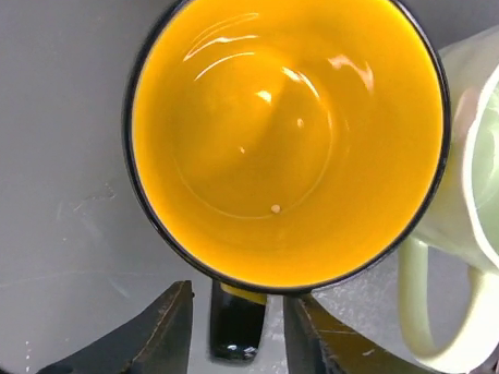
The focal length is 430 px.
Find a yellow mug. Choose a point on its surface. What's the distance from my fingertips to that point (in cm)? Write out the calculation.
Where the fingertips would meet: pixel (235, 292), depth: about 14.9 cm
Yellow mug: pixel (287, 117), depth: about 16.7 cm
Ahead = object depth - fingertip depth = 16.7 - 14.9 = 1.8 cm
Right of the fingertips: about 2.0 cm
Down from the fingertips: about -6.6 cm
Total distance = sqrt(ahead^2 + right^2 + down^2) = sqrt(1.8^2 + 2.0^2 + (-6.6)^2) = 7.1 cm
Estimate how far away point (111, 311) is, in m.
0.21
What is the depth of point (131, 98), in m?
0.11
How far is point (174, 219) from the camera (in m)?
0.12
